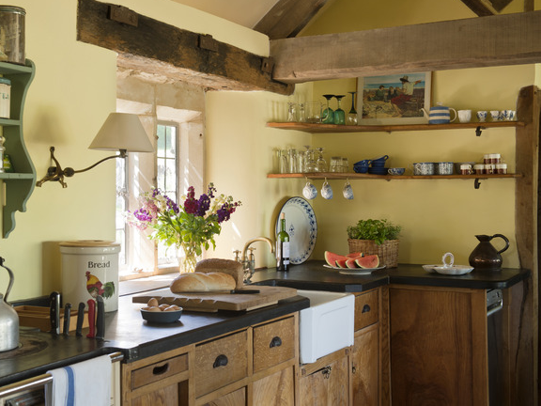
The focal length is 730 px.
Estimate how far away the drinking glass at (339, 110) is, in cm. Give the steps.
Opposite edges: (339, 94), (339, 124)
True size ≈ 19.6 cm
Size in pixels = 124 - 94 = 30 px
Depth = focal length * true size / size in pixels = 730 * 19.6 / 30 = 476.9 cm
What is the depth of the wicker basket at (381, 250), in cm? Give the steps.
Opposite edges: (348, 251), (398, 252)
True size ≈ 31.3 cm
Size in pixels = sqrt((398 - 348)^2 + (252 - 251)^2) = 50 px
Depth = focal length * true size / size in pixels = 730 * 31.3 / 50 = 457.0 cm
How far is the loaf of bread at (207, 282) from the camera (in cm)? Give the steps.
Opposite edges: (170, 284), (236, 283)
True size ≈ 27.9 cm
Size in pixels = sqrt((236 - 170)^2 + (284 - 283)^2) = 66 px
Depth = focal length * true size / size in pixels = 730 * 27.9 / 66 = 308.6 cm
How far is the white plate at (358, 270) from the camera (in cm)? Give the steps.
Opposite edges: (322, 266), (385, 268)
True size ≈ 36.7 cm
Size in pixels = sqrt((385 - 322)^2 + (268 - 266)^2) = 63 px
Depth = focal length * true size / size in pixels = 730 * 36.7 / 63 = 425.3 cm
